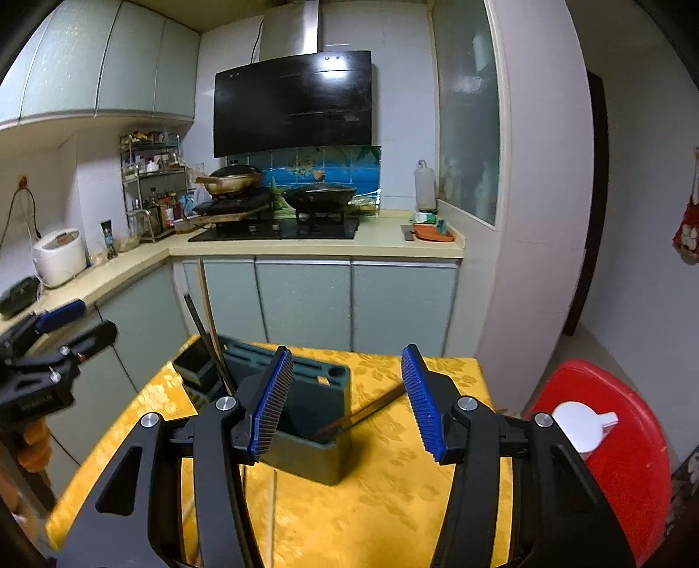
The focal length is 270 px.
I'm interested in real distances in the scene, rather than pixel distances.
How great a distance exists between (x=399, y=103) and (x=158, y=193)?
4.605 ft

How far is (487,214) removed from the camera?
67.4cm

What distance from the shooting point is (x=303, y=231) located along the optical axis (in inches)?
42.37

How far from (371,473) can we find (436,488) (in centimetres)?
9.1

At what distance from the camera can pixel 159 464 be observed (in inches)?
1.84

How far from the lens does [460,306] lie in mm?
889

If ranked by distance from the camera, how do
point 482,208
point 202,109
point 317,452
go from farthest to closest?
point 202,109 → point 482,208 → point 317,452

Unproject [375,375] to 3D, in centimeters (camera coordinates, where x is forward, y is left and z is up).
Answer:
(48.4, -5.4, -16.7)

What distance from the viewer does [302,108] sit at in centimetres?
108.5

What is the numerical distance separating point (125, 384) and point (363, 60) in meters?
1.743

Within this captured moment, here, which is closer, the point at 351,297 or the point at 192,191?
the point at 351,297

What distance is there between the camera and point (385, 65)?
105.3cm

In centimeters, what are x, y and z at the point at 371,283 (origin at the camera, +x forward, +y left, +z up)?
(96.1, -8.6, 1.3)

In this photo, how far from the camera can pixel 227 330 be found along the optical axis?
112.4cm

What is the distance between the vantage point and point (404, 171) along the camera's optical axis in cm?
129.9

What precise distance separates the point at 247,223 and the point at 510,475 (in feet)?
4.375

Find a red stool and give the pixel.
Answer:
(620, 458)

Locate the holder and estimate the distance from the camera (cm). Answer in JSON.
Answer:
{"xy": [313, 445], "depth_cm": 23.6}

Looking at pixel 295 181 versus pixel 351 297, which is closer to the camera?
pixel 351 297

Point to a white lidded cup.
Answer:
(581, 424)
